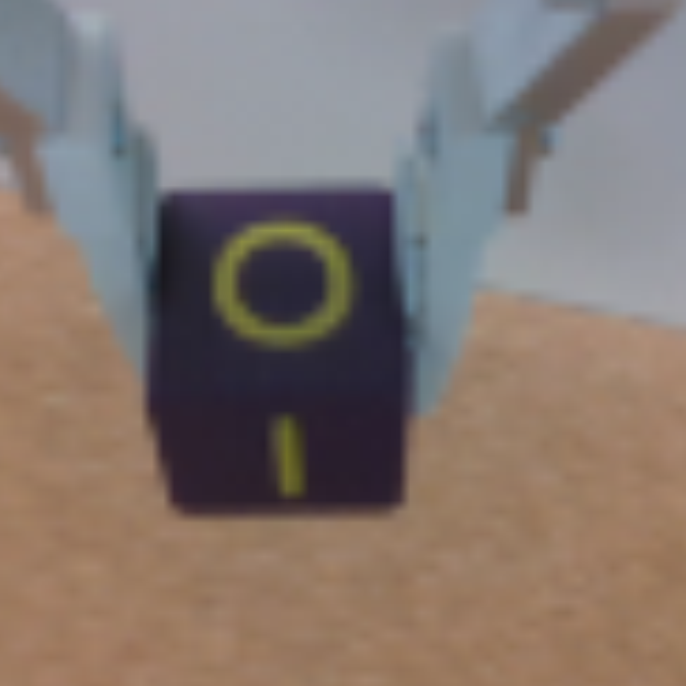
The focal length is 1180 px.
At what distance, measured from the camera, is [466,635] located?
39.3cm

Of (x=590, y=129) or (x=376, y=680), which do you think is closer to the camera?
(x=376, y=680)

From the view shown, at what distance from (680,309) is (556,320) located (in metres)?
0.049

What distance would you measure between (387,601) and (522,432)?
0.089 meters

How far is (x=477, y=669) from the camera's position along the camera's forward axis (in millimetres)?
386

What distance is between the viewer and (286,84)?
0.481 metres

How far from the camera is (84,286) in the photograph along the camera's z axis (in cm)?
49.6

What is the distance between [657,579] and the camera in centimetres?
40.8

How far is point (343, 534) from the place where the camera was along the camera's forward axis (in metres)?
0.419

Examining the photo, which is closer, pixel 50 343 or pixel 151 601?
pixel 151 601

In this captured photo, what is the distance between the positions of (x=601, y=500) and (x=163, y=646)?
163 millimetres

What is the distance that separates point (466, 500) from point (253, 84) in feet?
0.627

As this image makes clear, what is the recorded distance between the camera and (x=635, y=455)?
1.455ft

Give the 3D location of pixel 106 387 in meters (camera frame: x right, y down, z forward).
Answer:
(-0.092, 0.018, 0.462)

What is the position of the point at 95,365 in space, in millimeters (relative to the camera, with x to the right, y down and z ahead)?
(-98, 9, 469)

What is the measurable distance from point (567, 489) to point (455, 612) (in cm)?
6.7

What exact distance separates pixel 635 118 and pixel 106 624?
0.863ft

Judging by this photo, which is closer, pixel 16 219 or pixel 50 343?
pixel 50 343

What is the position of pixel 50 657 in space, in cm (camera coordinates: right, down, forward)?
(-9.6, 10.3, 38.8)

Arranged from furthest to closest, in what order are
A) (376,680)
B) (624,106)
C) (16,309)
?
1. (16,309)
2. (624,106)
3. (376,680)

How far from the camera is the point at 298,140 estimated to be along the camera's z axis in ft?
1.623

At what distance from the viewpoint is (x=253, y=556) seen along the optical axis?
41.4cm

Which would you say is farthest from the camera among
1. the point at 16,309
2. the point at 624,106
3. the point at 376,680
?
the point at 16,309
